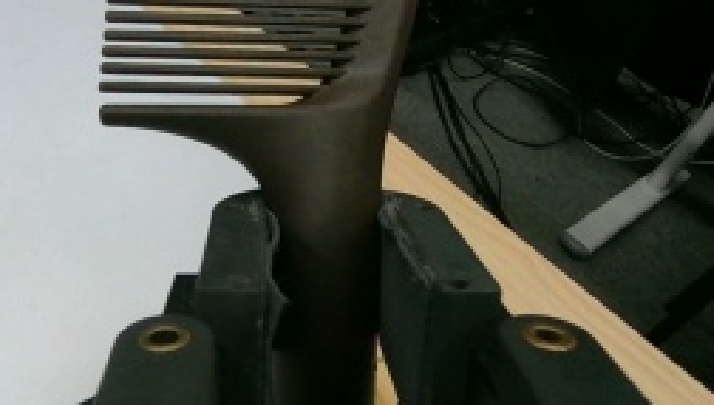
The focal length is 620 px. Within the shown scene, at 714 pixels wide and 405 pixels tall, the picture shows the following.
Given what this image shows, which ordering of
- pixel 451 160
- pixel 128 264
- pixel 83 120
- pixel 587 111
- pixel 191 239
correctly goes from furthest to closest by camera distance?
1. pixel 587 111
2. pixel 451 160
3. pixel 83 120
4. pixel 191 239
5. pixel 128 264

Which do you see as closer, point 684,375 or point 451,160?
point 684,375

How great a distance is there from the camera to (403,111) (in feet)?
5.207

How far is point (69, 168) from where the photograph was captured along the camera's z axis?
1.137 ft

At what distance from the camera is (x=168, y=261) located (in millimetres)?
320

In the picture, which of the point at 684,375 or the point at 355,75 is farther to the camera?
the point at 684,375

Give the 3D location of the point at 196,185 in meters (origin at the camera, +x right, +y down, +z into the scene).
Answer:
(-0.098, -0.010, 0.364)

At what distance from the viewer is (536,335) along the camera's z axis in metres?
0.072

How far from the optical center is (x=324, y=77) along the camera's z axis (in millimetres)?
81

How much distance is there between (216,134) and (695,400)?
0.384 metres

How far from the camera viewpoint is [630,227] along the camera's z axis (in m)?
1.468

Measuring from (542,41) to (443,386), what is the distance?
187.5 centimetres

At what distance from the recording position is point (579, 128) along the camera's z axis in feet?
5.506

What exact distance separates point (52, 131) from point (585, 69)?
147.1 centimetres

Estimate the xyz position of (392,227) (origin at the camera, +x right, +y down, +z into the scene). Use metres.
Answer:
(0.005, 0.004, 0.088)

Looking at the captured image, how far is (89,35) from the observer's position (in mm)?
440

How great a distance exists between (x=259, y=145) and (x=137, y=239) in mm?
269

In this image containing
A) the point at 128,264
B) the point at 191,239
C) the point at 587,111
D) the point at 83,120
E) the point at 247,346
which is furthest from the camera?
the point at 587,111

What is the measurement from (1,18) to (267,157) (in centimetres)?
44.8

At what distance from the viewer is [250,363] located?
0.071 m

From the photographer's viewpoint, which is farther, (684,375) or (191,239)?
(684,375)

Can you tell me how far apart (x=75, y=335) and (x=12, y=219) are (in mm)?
83

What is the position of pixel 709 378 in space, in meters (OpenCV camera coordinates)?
(0.643, 0.325, 1.233)
